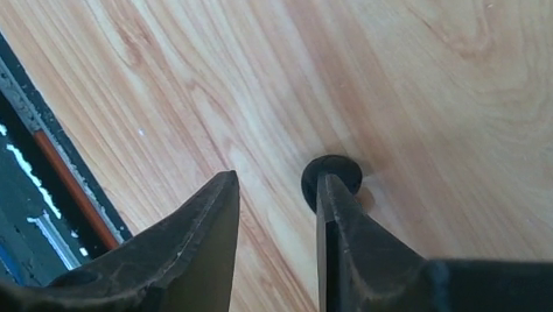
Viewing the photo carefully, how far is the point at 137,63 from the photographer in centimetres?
18.6

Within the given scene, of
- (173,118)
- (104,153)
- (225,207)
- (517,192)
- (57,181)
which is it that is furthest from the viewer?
(57,181)

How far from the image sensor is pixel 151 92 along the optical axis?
0.189 metres

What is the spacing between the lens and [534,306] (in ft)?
0.107

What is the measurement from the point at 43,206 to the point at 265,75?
0.149 metres

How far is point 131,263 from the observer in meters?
0.082

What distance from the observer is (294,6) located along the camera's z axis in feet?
0.493

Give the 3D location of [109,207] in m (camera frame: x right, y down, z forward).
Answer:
(-0.077, 0.024, 0.236)

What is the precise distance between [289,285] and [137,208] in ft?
0.243

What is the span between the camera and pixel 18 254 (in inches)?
10.82

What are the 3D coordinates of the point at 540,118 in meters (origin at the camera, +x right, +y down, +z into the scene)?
(0.072, -0.010, 0.134)

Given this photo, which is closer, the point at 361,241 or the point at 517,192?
the point at 361,241

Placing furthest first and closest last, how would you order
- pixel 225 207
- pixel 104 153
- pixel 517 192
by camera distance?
pixel 104 153
pixel 517 192
pixel 225 207

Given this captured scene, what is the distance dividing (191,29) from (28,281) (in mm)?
190

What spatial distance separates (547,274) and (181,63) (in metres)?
0.158

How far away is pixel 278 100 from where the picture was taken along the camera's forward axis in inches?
6.58

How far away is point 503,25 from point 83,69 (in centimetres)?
15.4

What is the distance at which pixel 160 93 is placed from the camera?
7.38 inches

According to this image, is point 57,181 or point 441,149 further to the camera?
point 57,181

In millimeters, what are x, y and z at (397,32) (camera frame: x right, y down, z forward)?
(35, -36, 141)

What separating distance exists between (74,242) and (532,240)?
0.205 metres

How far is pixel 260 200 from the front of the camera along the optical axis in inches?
7.43

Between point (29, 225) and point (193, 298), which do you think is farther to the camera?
point (29, 225)
